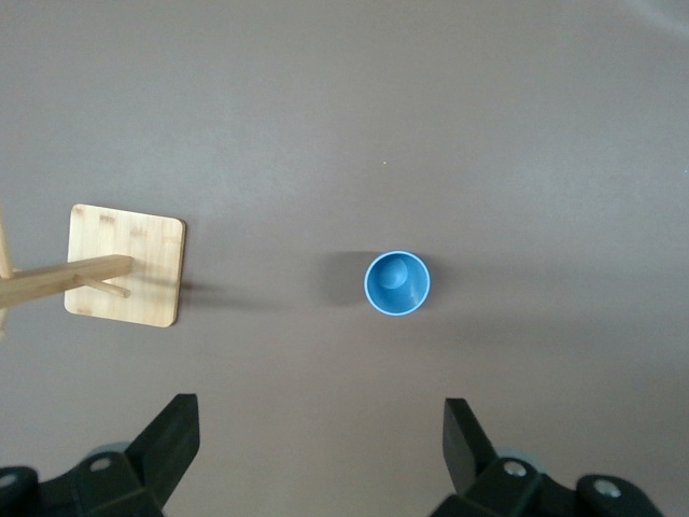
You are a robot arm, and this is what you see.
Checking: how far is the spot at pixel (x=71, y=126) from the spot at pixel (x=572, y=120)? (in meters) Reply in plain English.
From the spot at pixel (x=71, y=126) to the spot at pixel (x=572, y=120) it is 0.711 meters.

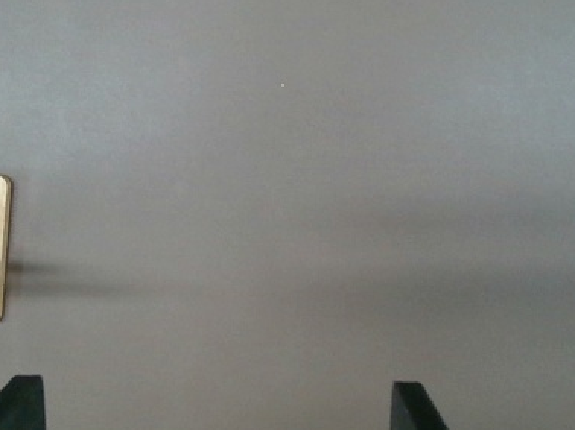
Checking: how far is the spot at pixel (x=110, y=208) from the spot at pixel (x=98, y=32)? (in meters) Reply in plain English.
From the spot at pixel (x=110, y=208) to the spot at pixel (x=98, y=32) it is 0.182 meters.

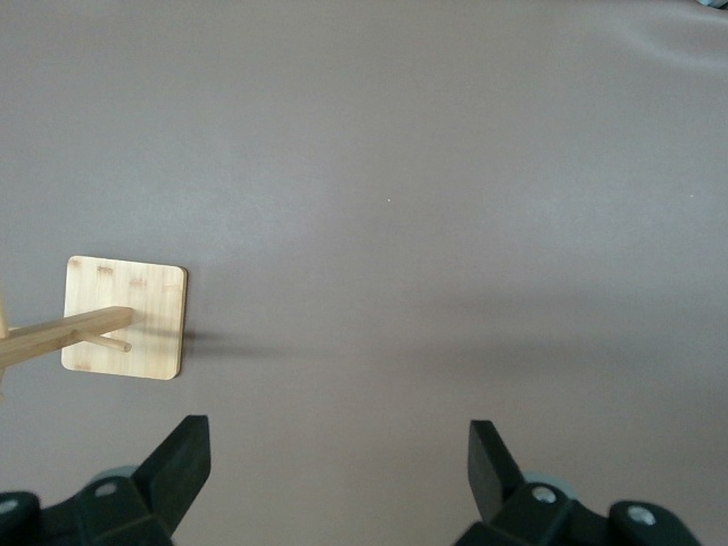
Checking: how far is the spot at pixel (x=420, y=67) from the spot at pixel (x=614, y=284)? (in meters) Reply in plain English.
From the spot at pixel (x=420, y=67) to the spot at pixel (x=614, y=284) it is 0.415 meters.

